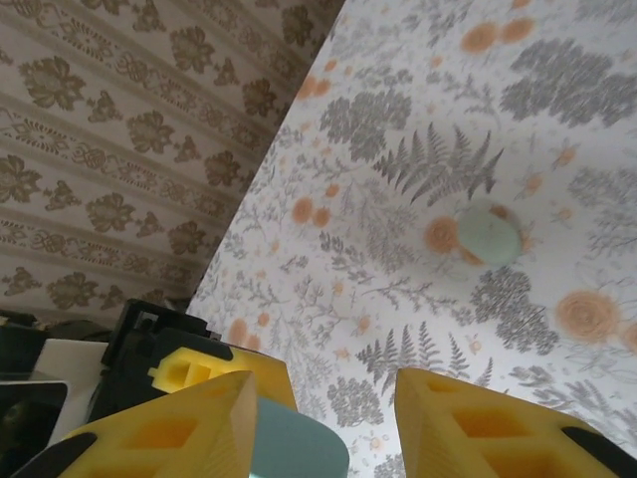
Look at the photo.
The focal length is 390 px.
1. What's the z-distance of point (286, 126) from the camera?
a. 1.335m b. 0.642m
b
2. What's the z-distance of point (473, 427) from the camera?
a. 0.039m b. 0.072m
b
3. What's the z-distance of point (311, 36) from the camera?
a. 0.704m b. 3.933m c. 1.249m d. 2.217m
a
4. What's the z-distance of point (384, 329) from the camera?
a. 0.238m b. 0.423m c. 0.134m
b
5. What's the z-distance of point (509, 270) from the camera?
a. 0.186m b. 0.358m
b
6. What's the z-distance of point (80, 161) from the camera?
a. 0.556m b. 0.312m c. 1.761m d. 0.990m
a
